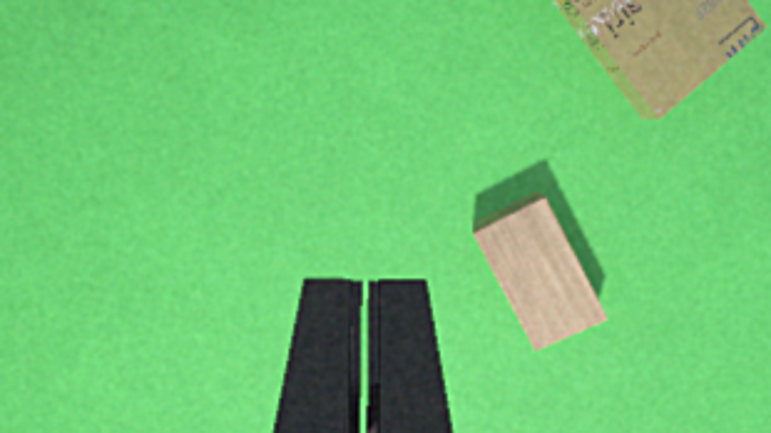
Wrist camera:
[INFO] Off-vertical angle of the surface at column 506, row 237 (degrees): 90
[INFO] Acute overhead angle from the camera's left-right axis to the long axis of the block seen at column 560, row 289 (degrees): 61
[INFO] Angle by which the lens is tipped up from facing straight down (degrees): 12
